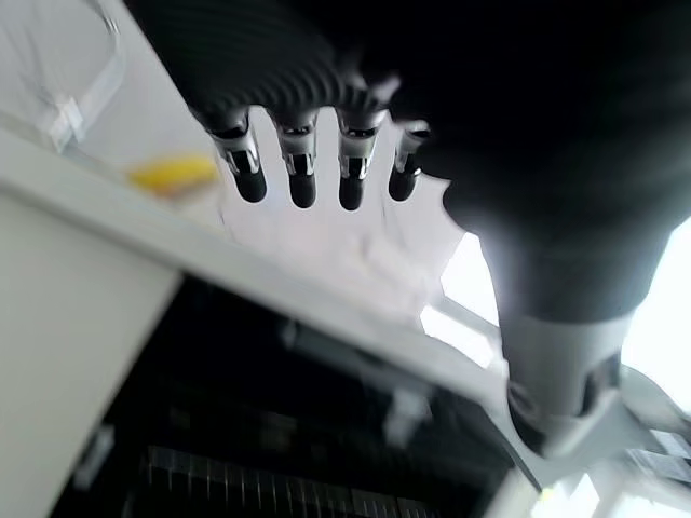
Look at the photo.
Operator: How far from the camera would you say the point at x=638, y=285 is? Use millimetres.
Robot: 69
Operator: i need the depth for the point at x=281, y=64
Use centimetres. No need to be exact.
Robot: 7
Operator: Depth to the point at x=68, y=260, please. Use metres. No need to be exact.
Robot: 0.26
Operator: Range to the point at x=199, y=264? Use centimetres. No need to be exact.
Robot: 28
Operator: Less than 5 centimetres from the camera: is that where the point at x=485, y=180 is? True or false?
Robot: False
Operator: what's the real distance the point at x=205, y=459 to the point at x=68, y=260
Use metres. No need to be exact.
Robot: 0.23
